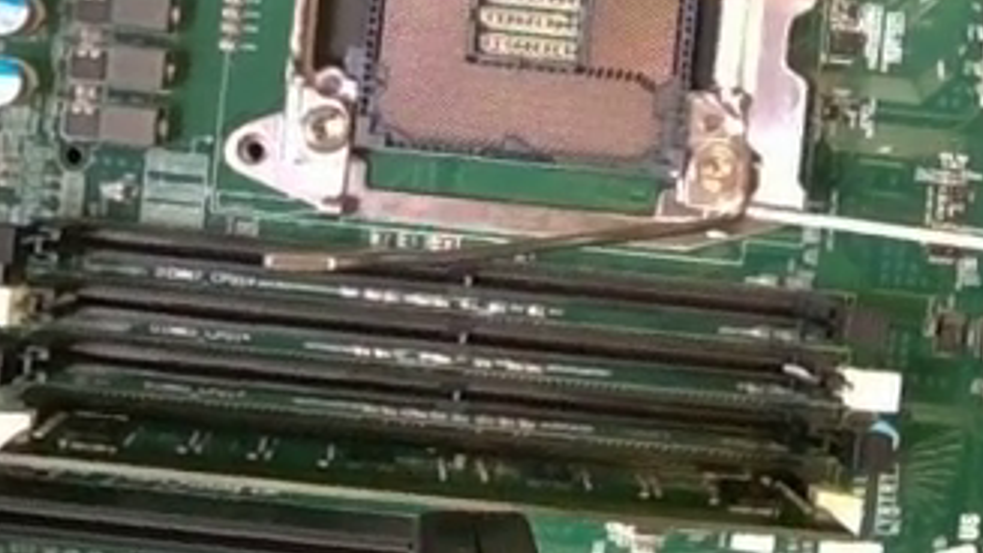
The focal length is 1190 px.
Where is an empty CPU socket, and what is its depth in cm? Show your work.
Location: (521, 13)
Opposite edges: (375, 3), (689, 33)
Apparent size = sqrt((689 - 375)**2 + (33 - 3)**2) = 315 px
Physical size ~ 5.7 cm
Distance from the camera = focal length * physical size / apparent size = 1190 * 5.7 / 315 = 21.5 cm
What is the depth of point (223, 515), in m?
0.210
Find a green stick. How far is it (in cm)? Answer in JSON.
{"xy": [419, 461], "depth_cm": 20.2}
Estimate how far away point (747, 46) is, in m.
0.208
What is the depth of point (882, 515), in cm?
21.4
